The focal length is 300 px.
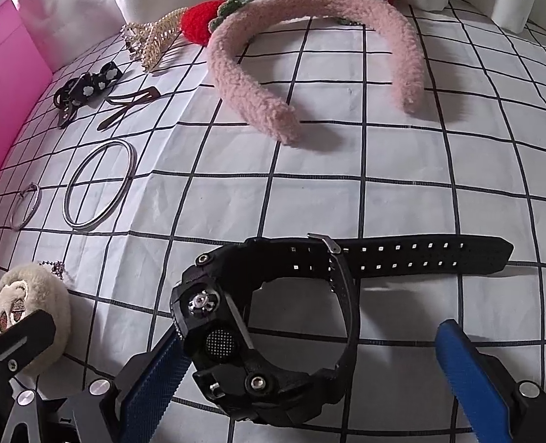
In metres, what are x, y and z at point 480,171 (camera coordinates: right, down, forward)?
(0.110, -0.029, 0.133)

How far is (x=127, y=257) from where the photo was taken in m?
0.155

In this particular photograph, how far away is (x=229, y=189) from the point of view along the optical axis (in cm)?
16.0

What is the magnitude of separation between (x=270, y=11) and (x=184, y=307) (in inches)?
9.20

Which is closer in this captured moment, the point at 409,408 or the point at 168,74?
the point at 409,408

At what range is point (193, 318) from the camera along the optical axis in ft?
0.261

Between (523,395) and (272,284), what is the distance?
107 mm

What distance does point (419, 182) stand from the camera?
0.452 feet

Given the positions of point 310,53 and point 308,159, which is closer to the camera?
point 308,159

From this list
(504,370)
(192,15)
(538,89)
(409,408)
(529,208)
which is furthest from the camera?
(192,15)

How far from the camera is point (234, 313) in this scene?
8.4 centimetres

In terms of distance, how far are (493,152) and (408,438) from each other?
156 mm

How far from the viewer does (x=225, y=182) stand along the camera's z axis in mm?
162

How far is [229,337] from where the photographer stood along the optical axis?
0.076 metres

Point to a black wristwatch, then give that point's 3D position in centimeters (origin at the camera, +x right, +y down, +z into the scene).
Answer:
[264, 333], at (-0.4, 4.8, 12.3)

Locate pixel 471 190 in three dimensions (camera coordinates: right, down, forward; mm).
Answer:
(100, -18, 129)

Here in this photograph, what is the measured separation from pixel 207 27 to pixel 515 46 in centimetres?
27.4

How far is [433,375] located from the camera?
0.321ft
